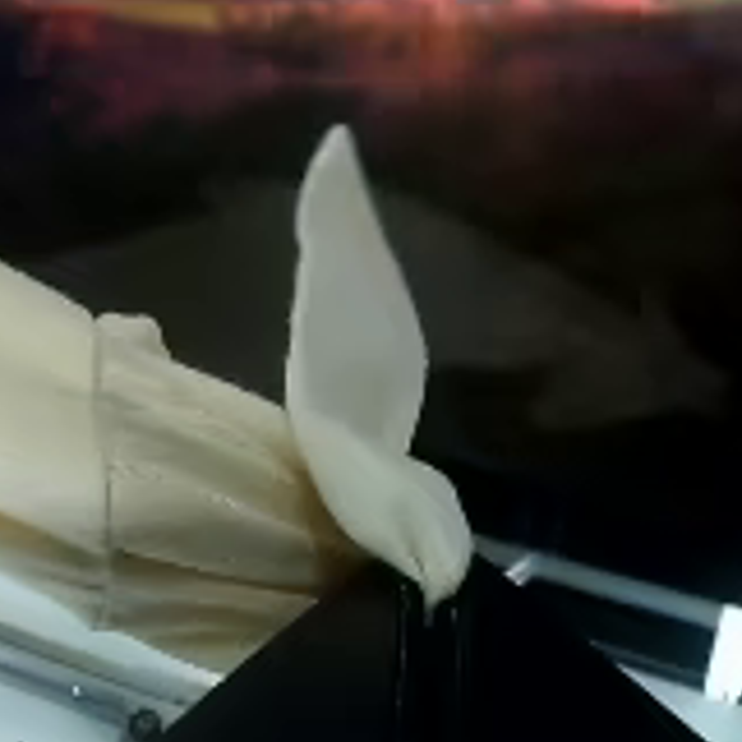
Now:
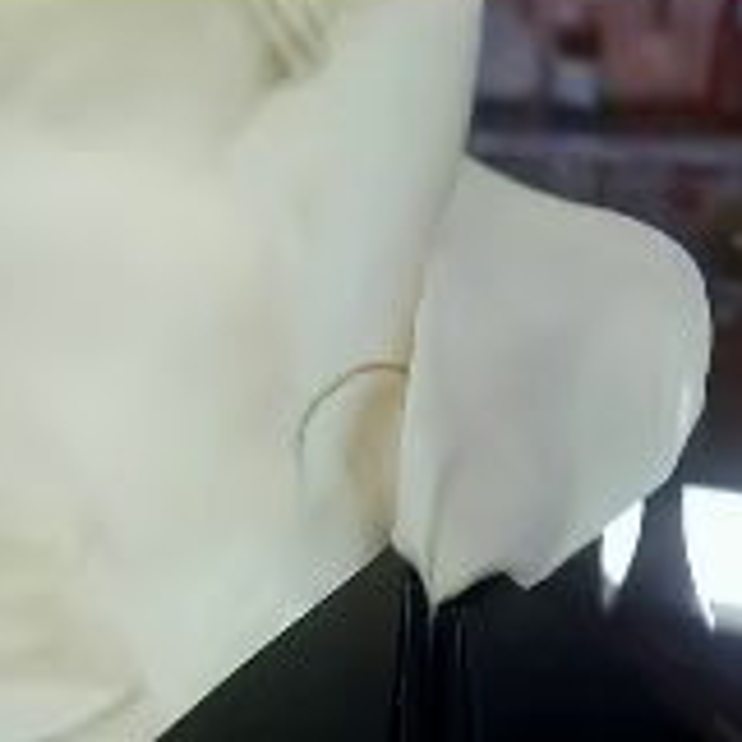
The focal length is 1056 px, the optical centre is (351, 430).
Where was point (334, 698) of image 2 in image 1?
on the gripper
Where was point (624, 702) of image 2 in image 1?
on the gripper
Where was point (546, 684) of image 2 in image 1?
on the gripper
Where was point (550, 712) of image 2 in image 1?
on the gripper
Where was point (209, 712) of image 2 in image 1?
on the gripper
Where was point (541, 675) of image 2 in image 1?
on the gripper
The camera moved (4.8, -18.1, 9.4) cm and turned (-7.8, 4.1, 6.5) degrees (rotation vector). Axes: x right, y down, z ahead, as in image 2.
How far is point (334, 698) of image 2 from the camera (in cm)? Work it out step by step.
Match in image 1: it moves with the camera, so can't triangulate
Estimated depth ≈ 11.5 cm
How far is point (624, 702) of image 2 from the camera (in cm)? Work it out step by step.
Match in image 1: it moves with the camera, so can't triangulate
Estimated depth ≈ 11.5 cm
